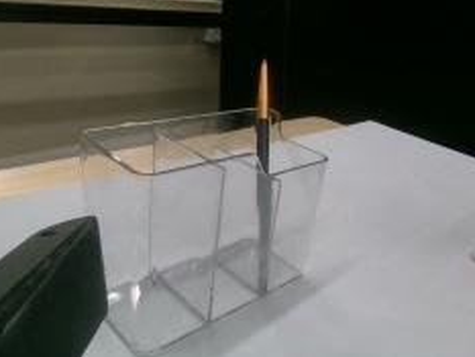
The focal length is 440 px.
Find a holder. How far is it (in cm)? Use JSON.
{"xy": [206, 219], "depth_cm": 20.6}
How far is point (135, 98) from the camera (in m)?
1.720
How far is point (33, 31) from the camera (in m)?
1.355
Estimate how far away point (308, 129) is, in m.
0.665
